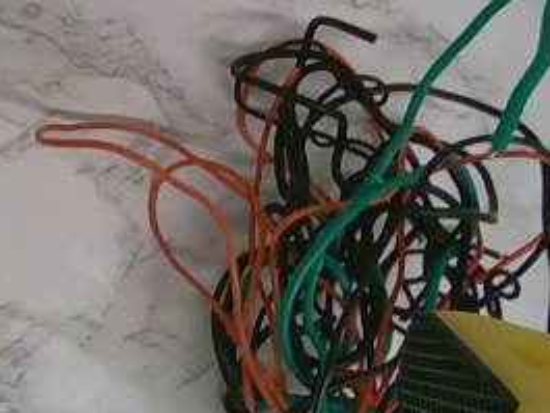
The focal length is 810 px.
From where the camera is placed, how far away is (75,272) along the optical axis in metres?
0.211

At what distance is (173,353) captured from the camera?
0.772 feet

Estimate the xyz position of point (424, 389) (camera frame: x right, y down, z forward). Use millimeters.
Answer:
(16, 20, 97)

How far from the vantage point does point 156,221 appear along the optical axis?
0.226 metres

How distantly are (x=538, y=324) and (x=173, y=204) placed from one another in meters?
0.186

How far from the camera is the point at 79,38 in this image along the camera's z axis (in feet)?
0.672

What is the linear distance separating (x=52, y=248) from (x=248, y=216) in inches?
2.54

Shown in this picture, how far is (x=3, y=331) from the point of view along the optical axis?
199 mm

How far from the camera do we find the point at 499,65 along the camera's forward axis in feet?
1.073

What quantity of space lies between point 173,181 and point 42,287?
47 mm

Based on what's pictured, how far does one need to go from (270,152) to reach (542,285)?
0.159m

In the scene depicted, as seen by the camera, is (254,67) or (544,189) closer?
(254,67)

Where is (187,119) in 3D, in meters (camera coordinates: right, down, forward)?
(-0.025, -0.025, 0.231)

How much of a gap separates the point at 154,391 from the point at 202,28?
0.104 m

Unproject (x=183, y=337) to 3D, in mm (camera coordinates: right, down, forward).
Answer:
(-27, 37, 238)

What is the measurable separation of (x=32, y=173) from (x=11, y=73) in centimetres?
2.6

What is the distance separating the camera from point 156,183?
0.739 feet

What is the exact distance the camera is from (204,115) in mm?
235

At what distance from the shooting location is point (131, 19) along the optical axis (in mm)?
215
